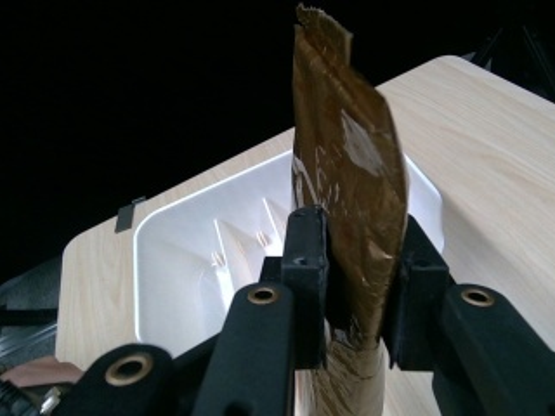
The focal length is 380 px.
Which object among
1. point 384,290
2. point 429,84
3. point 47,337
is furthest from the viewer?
point 47,337

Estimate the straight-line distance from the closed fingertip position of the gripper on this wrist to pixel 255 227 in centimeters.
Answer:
27.7

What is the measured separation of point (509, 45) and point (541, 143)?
994 millimetres

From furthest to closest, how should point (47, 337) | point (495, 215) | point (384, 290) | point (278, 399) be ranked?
1. point (47, 337)
2. point (495, 215)
3. point (384, 290)
4. point (278, 399)

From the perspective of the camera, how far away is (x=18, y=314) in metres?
1.28

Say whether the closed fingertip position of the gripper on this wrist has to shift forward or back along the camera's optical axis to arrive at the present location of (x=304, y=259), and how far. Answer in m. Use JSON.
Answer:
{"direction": "back", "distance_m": 0.033}

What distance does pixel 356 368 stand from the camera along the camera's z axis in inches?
3.41

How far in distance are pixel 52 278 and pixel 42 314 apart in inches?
7.78

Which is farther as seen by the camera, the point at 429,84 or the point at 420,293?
the point at 429,84

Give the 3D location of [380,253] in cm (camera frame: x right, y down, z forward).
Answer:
(1.9, 0.9, 6.9)

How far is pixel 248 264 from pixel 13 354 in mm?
1317

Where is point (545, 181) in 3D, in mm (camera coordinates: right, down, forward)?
(257, -26, 339)

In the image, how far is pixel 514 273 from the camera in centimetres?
29.3

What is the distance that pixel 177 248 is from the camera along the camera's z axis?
370 millimetres

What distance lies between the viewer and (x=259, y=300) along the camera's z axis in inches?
2.73

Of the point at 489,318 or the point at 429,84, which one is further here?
the point at 429,84

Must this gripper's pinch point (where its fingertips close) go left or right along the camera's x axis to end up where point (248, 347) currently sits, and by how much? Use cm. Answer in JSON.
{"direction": "left", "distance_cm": 2.3}

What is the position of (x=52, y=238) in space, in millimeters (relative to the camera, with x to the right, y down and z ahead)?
(-665, 91, 1179)

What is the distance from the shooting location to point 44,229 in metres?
1.15

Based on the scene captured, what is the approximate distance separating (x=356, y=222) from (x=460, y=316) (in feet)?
0.08

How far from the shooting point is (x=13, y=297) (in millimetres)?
1462

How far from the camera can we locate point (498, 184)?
35.4cm

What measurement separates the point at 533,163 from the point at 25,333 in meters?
1.55

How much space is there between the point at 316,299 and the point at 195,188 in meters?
0.45

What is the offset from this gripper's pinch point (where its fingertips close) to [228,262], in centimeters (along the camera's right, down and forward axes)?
(-6.4, 4.5, 25.1)

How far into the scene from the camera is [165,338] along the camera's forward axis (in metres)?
0.29

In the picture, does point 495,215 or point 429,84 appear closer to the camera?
point 495,215
